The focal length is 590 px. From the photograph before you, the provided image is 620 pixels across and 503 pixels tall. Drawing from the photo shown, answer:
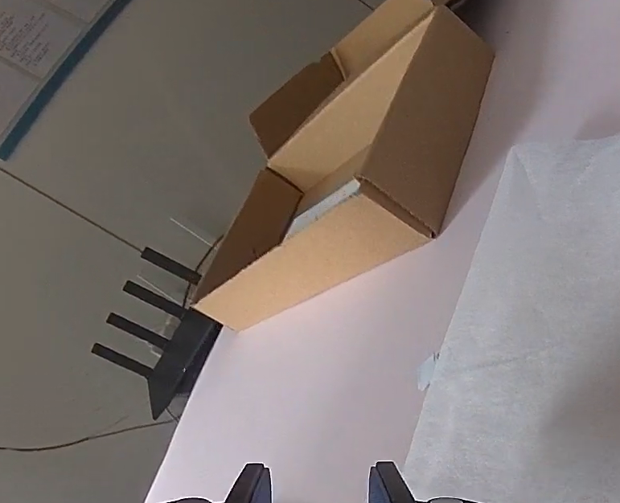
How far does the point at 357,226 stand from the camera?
316 millimetres

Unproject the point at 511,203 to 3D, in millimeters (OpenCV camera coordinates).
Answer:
(89, -23, 257)

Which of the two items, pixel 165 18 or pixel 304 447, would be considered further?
pixel 165 18

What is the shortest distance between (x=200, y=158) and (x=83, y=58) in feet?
1.52

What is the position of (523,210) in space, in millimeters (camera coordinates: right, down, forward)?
(91, -19, 246)

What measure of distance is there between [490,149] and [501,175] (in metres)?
0.03

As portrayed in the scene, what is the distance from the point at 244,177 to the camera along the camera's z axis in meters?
1.72

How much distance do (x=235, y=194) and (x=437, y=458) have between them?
153.5 cm

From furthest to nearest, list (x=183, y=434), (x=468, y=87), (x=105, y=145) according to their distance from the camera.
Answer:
(x=105, y=145)
(x=183, y=434)
(x=468, y=87)

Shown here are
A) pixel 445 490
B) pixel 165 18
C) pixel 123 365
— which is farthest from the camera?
pixel 165 18

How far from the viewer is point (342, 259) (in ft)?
1.15

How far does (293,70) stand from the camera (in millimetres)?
1876

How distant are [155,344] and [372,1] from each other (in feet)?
4.86

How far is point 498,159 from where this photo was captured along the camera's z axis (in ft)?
0.95

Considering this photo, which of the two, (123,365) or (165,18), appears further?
(165,18)

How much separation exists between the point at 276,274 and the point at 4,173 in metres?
1.32

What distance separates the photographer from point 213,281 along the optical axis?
1.707 feet

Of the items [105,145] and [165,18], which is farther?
[165,18]

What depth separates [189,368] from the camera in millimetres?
1232

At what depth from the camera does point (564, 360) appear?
0.17 metres

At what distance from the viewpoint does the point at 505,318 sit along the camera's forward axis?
215mm

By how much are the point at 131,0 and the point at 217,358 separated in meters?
1.52

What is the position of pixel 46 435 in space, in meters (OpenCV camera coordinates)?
(-0.654, 0.435, 1.328)
